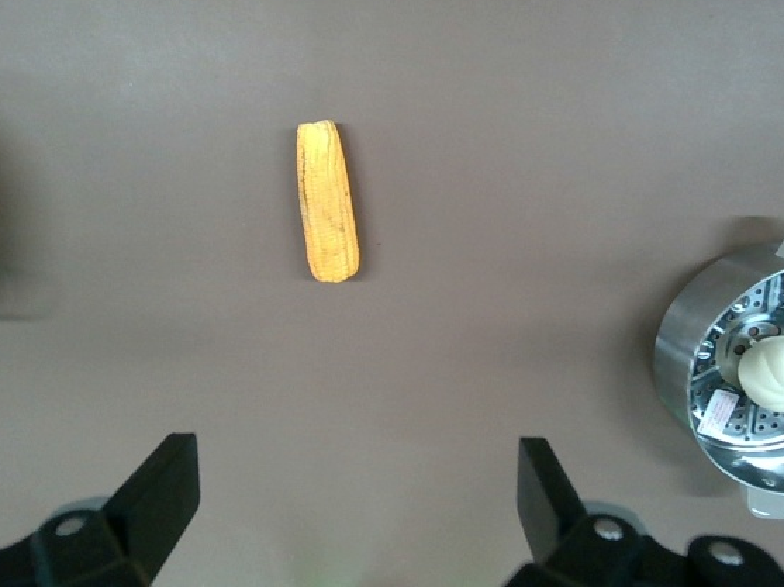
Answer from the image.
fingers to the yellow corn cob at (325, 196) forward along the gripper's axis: 14in
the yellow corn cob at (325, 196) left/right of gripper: left
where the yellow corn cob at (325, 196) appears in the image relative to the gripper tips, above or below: above
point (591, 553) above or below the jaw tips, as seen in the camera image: below
